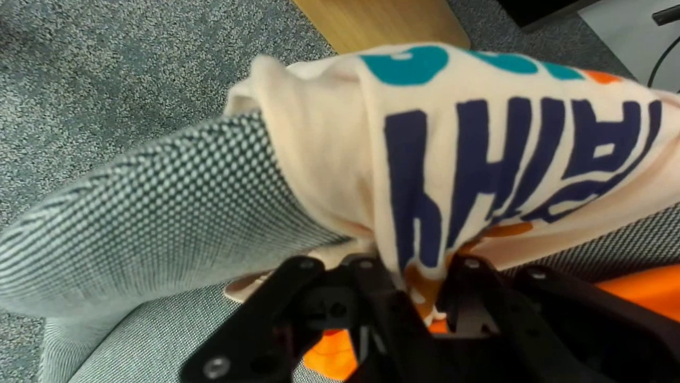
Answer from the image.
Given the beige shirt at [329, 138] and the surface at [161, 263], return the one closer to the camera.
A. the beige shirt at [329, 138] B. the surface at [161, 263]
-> A. the beige shirt at [329, 138]
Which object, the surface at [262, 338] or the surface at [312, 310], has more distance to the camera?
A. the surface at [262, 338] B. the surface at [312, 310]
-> B. the surface at [312, 310]
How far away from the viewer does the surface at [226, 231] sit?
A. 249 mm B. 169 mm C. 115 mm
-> C. 115 mm
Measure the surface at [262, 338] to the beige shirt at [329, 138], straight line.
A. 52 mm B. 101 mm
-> A. 52 mm
